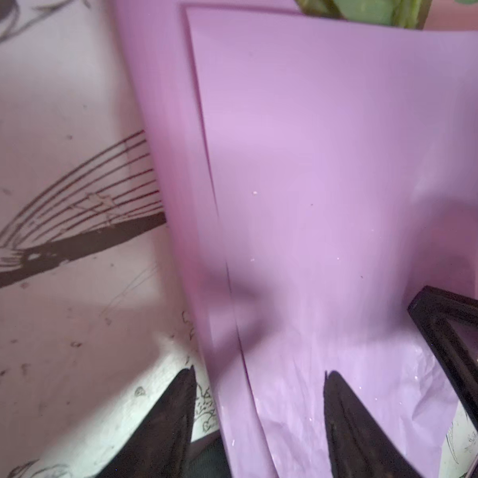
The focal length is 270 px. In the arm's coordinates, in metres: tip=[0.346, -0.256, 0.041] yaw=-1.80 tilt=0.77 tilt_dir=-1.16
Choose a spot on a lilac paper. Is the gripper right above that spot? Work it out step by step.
Lilac paper: pixel (389, 142)
Where the gripper would land: (217, 358)
Gap right in the image ≈ 0.058 m
Gap up in the image ≈ 0.086 m
Image right, in the arm's axes = (cos(yaw), sin(yaw)) = (cos(-1.80), sin(-1.80)) = (-0.227, -0.974)
Image up, in the arm's axes = (-sin(yaw), cos(yaw)) = (0.974, -0.227)
Move = gap right * image right + gap up * image up = 0.058 * (-0.227, -0.974) + 0.086 * (0.974, -0.227) = (0.071, -0.076) m
Target = tip + move = (0.346, -0.256) + (0.071, -0.076) = (0.417, -0.332) m
Length of the move = sqrt(0.071^2 + (-0.076)^2) = 0.104 m
Lined up (within 0.02 m)? 0.104 >= 0.02, so no
